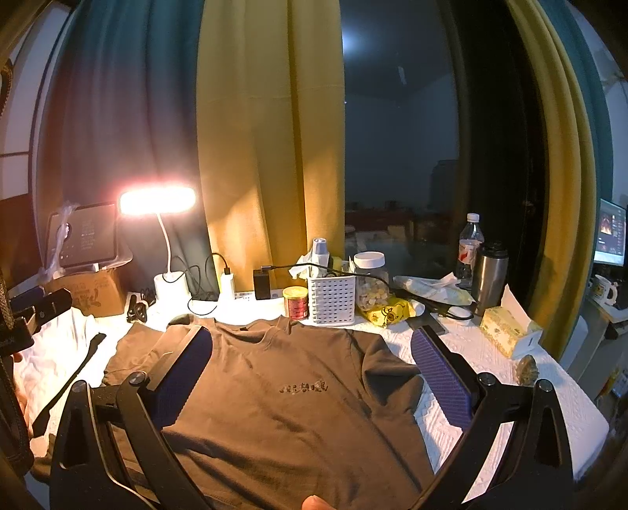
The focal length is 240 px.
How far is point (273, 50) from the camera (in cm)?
41.3
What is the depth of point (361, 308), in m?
0.502
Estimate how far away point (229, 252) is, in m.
0.569
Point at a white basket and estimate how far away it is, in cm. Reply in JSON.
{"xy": [332, 296], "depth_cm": 48.3}
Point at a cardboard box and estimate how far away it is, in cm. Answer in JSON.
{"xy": [105, 291], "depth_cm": 43.8}
